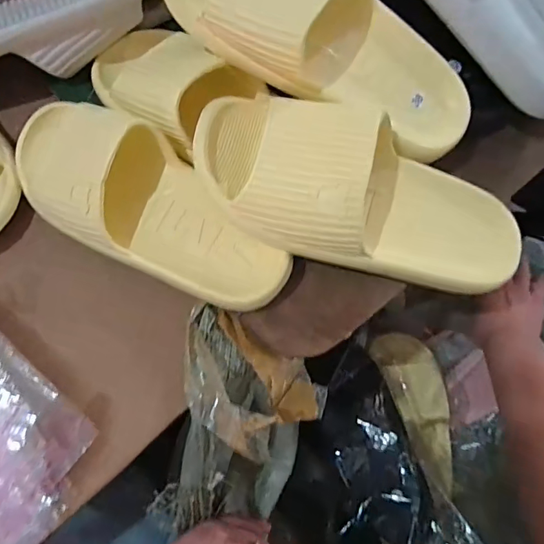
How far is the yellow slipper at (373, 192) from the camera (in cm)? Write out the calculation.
Edge pixels: (193, 153), (520, 232)
True span across the line of sight ~ 23.6 cm
Apparent span = sqrt((520 - 193)**2 + (232 - 153)**2) = 336 px
Focal length ~ 460 px
Distance = focal length * true span / apparent span = 460 * 23.6 / 336 = 32.3 cm
